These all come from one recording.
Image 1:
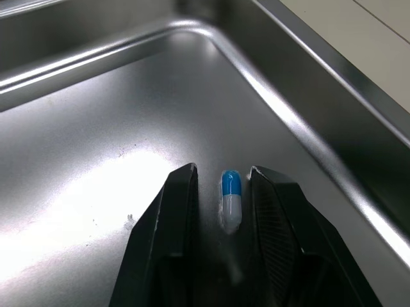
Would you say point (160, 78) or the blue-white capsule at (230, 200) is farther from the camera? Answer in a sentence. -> It's point (160, 78).
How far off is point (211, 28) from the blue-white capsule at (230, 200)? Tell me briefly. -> Best guess: 101 mm.
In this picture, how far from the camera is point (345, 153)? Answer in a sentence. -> It's about 105 mm away.
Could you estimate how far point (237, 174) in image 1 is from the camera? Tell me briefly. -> Approximately 103 mm.
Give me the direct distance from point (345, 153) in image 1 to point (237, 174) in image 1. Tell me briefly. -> Close to 47 mm.
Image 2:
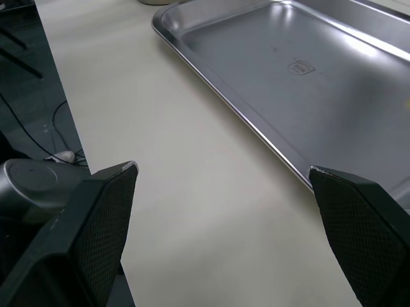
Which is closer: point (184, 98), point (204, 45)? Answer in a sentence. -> It looks like point (184, 98) is nearer.
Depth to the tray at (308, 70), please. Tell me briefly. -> Around 236 mm.
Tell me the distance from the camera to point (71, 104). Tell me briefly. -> 233 mm, roughly.
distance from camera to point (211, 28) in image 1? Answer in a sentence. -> Point (211, 28) in image 1 sits about 142 mm away.
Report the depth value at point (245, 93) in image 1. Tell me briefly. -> Approximately 127 mm.
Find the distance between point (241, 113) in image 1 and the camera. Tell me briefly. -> Approximately 122 mm.
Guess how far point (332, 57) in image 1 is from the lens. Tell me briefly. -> About 105 mm from the camera.
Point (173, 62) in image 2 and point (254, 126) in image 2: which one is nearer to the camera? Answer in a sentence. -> Point (254, 126) in image 2 is in front.
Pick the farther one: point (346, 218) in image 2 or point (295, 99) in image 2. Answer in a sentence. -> Point (295, 99) in image 2 lies farther out.
